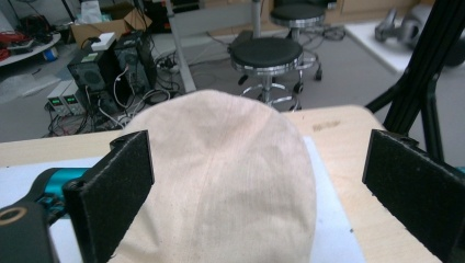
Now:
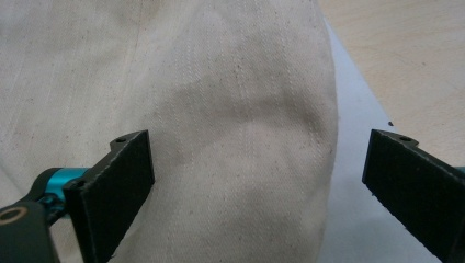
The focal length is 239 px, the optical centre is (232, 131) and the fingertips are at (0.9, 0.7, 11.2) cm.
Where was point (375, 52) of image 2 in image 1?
[350, 181]
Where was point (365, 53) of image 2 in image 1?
[343, 181]
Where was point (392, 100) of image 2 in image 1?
[357, 215]
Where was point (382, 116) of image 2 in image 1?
[346, 225]
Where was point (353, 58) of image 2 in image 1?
[335, 184]
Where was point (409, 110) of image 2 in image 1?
[367, 224]
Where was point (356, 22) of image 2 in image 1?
[340, 159]
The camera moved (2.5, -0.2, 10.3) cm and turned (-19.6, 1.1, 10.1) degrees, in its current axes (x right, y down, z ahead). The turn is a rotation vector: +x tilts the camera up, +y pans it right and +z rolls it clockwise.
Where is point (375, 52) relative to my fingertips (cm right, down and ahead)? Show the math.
In image 1: (350, 181)
Lens distortion: small
Corrected for the turn = (350, 181) rotated by (19.6, -1.1, -10.1) degrees = (344, 78)
Shift in x = 344 - 375 = -31 px
Pixels from centre = 344 - 232 = 112 px
Depth = (focal length * move right - pixels from centre * move ahead) / shift = (239 * 2.5 - 112 * 10.3) / (-31) = (597.5 - 1153.6) / (-31) = -556.1 / (-31) = 17.9 cm
Right of the camera: about 10.9 cm
Down from the camera: about -6.0 cm
Offset = (right, down, depth) - fingertips = (10.9, -6.0, 17.9) - (0.9, 0.7, 11.2) = (10.0, -6.7, 6.7) cm
Would the fingertips close on that exact spot? no
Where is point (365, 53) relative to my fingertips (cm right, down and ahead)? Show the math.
In image 1: (343, 181)
Lens distortion: small
Corrected for the turn = (343, 181) rotated by (19.6, -1.1, -10.1) degrees = (337, 79)
Shift in x = 337 - 365 = -28 px
Pixels from centre = 337 - 232 = 105 px
Depth = (focal length * move right - pixels from centre * move ahead) / shift = (239 * 2.5 - 105 * 10.3) / (-28) = (597.5 - 1081.5) / (-28) = -484 / (-28) = 17.3 cm
Right of the camera: about 9.8 cm
Down from the camera: about -5.7 cm
Offset = (right, down, depth) - fingertips = (9.8, -5.7, 17.3) - (0.9, 0.7, 11.2) = (8.9, -6.4, 6.1) cm
Would the fingertips close on that exact spot? no
